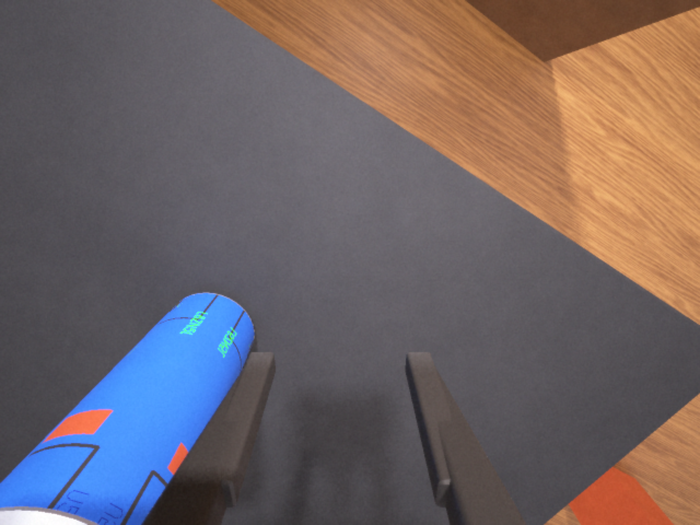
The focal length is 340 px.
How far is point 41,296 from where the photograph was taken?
0.208 meters

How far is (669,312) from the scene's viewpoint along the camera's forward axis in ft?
0.715

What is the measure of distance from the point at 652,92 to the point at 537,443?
0.967 m

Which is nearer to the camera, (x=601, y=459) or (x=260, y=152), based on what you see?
(x=260, y=152)

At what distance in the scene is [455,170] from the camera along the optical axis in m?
0.184

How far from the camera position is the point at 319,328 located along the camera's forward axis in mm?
219

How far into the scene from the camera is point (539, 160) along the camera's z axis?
2.827 ft

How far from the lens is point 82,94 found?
0.169m

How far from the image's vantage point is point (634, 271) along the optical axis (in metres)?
0.976

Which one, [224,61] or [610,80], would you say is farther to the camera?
[610,80]

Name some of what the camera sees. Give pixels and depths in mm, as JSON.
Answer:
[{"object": "can", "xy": [133, 422], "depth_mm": 116}]

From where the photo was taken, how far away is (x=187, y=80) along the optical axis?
0.167 m

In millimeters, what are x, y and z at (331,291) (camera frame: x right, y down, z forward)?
(-11, 18, 209)

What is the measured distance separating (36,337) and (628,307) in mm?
379

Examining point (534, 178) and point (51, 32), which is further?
point (534, 178)

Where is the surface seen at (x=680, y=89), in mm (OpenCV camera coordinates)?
(788, -413, 808)

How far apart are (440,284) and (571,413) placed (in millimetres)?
148

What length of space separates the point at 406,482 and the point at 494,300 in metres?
0.169
